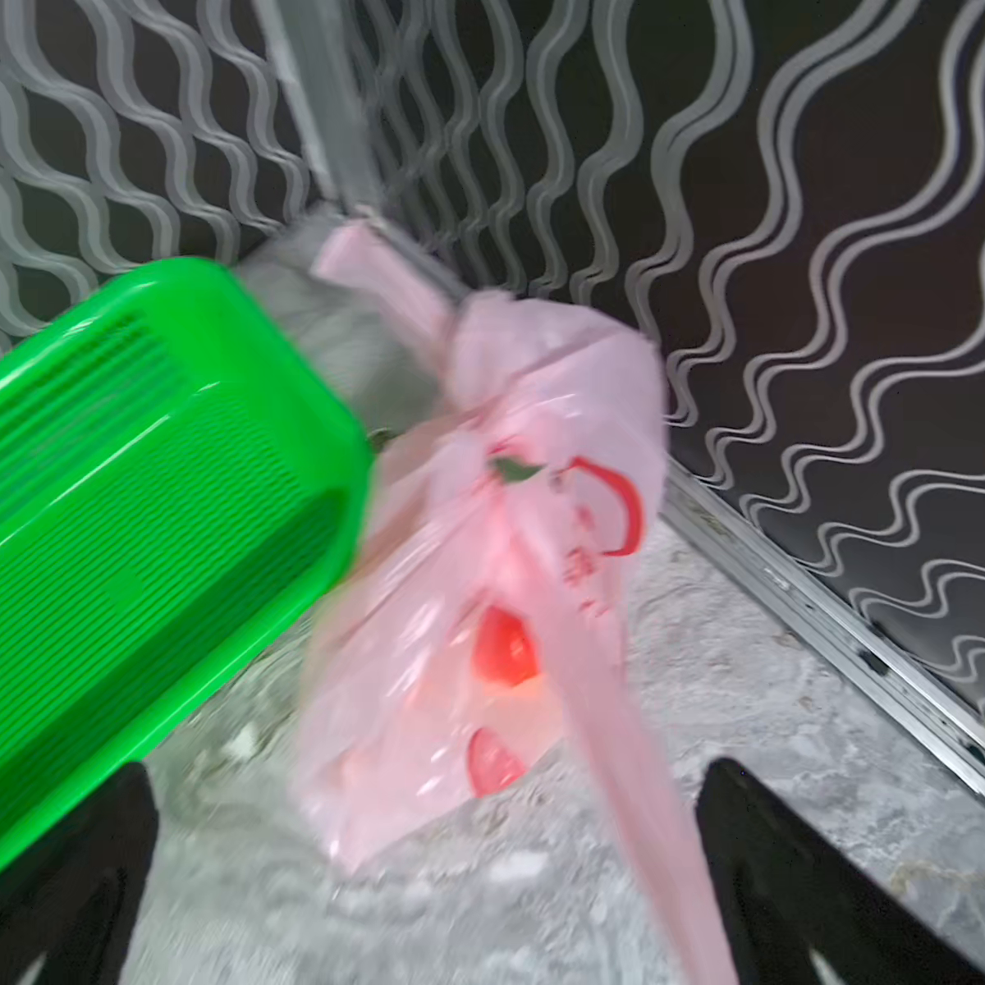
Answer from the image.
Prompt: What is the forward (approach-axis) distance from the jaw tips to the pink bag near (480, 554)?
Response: 12 centimeters

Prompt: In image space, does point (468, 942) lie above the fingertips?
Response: no

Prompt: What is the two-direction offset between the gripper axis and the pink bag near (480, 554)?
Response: right by 2 centimeters / down by 3 centimeters

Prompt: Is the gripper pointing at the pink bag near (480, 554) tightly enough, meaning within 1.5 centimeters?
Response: no

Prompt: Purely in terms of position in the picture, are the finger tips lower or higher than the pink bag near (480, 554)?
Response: lower

